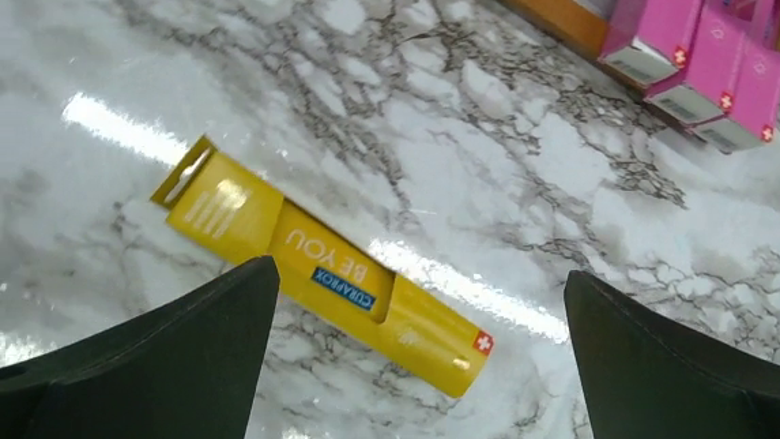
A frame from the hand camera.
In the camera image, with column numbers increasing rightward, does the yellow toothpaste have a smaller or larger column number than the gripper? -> Smaller.
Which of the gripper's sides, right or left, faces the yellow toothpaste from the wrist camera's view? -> Left.
